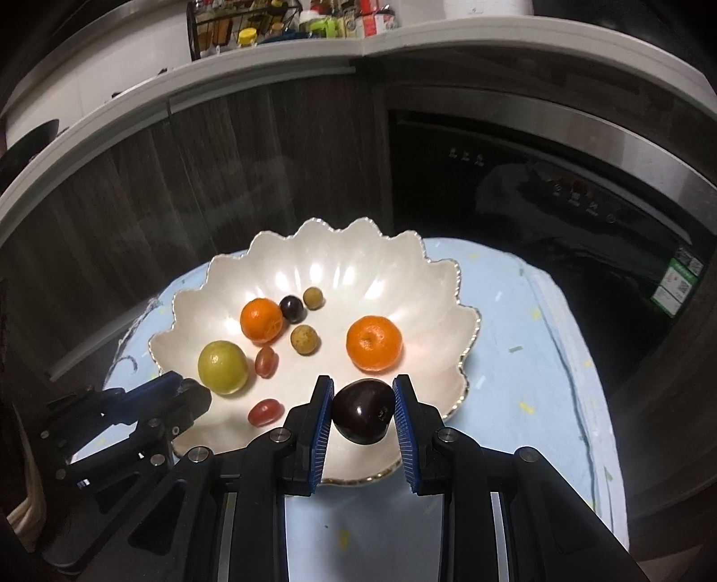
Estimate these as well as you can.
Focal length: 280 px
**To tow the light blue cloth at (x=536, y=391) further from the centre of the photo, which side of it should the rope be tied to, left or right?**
right

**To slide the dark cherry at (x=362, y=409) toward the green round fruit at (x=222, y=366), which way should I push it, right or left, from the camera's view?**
left

